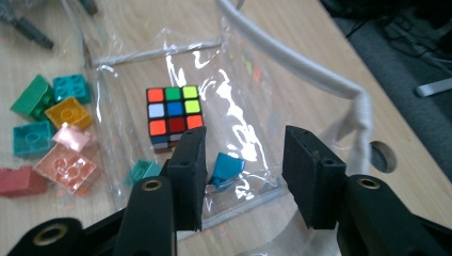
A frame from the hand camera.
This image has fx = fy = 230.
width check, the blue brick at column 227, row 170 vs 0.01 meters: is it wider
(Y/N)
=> Y.
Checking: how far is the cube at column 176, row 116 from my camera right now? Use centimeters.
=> 23.7 centimeters.
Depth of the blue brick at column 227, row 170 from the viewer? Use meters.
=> 0.252 meters.
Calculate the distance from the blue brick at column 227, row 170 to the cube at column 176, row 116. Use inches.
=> 3.1 inches.
